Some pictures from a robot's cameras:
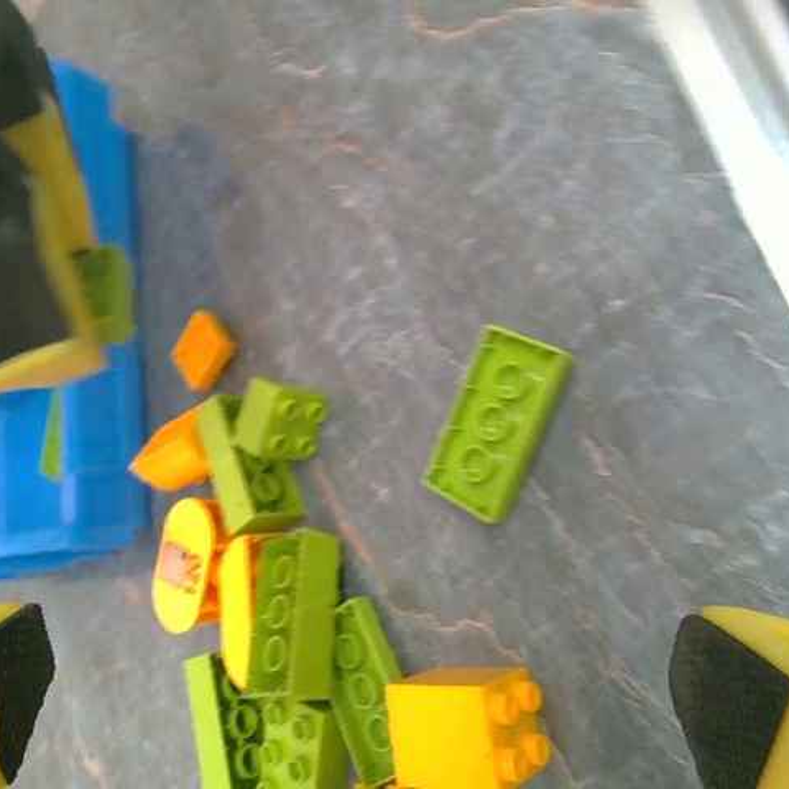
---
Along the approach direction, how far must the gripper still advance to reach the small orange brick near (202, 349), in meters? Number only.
0.252
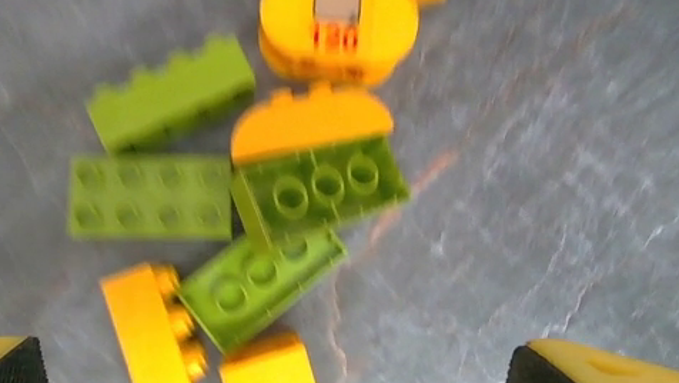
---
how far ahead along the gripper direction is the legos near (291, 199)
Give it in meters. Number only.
0.112
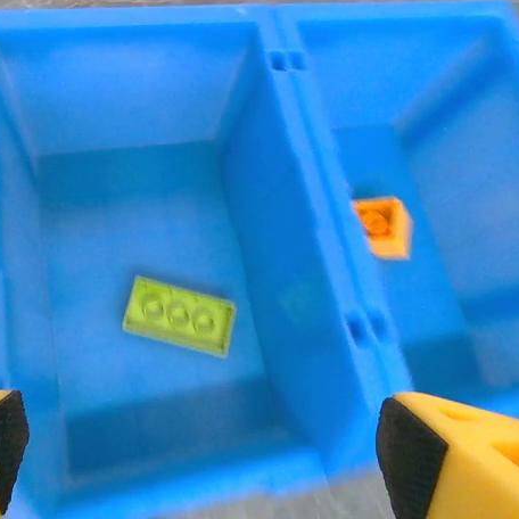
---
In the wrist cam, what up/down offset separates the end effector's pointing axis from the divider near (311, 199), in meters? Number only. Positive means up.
0.004
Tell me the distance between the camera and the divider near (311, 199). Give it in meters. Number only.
0.200
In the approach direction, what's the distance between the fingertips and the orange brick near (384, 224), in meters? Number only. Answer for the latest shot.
0.215
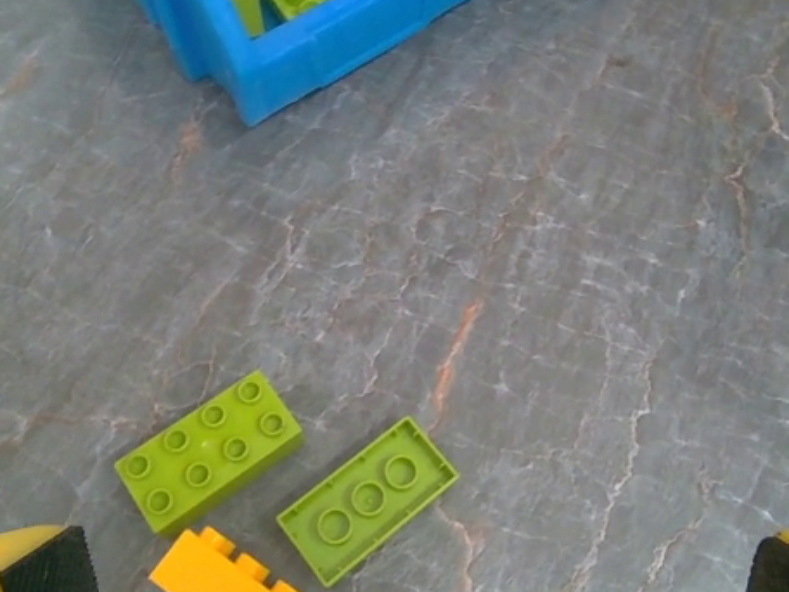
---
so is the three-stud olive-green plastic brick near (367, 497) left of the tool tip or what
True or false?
true
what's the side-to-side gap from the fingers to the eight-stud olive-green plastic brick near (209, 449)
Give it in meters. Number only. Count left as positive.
0.080
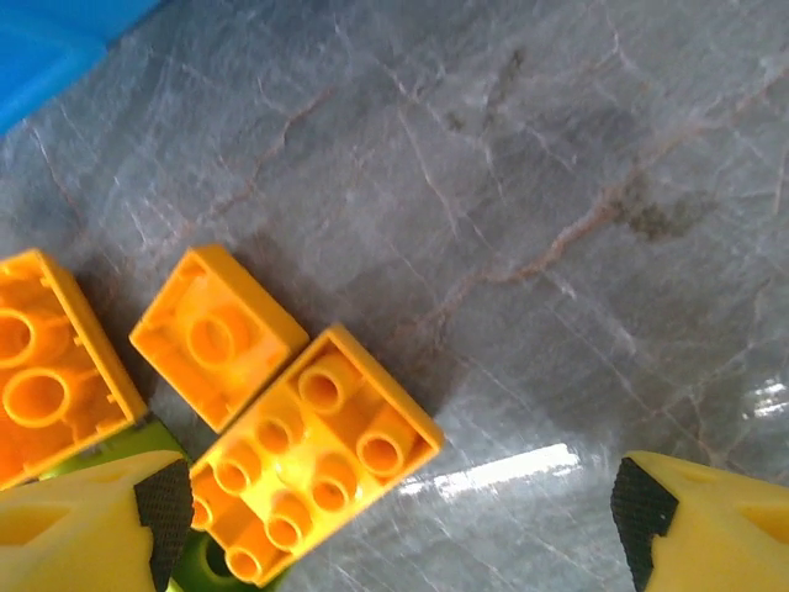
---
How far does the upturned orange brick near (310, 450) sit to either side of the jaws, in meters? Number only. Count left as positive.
0.019
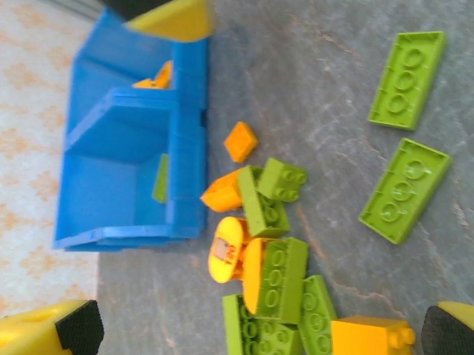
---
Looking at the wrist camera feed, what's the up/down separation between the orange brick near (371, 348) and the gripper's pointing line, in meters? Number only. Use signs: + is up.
-0.098
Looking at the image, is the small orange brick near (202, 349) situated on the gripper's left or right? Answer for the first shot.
left
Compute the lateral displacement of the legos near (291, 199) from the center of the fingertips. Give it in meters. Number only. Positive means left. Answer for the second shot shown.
-0.005
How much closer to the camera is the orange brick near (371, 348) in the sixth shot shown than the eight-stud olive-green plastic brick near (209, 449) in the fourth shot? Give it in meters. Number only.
0.056
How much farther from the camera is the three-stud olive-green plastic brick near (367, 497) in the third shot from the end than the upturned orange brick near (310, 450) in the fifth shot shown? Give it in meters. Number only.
0.162
